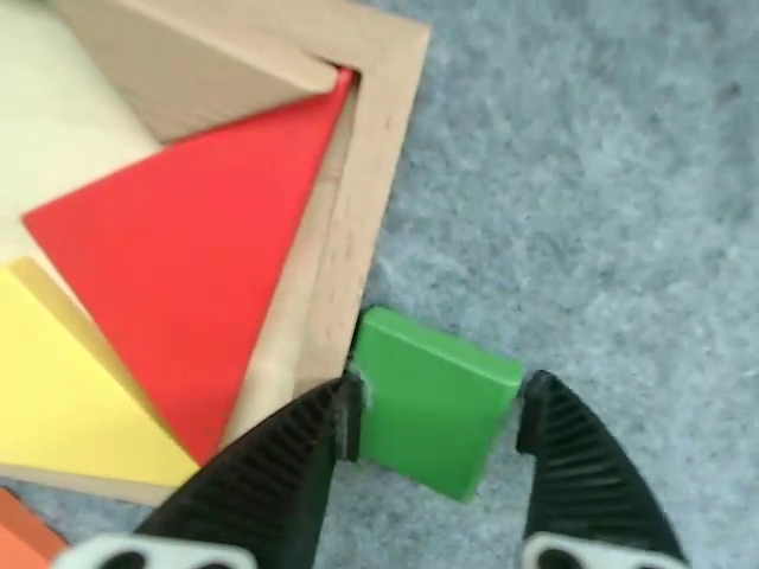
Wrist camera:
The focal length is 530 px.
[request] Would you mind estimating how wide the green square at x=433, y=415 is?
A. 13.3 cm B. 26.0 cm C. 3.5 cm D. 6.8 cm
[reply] C
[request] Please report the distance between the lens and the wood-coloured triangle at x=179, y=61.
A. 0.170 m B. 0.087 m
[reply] B
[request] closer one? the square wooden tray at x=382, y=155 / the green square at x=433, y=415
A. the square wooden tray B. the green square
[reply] A
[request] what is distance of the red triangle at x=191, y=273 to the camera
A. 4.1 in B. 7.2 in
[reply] A
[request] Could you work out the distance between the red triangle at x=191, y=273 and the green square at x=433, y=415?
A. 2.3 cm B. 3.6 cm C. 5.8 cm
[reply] C
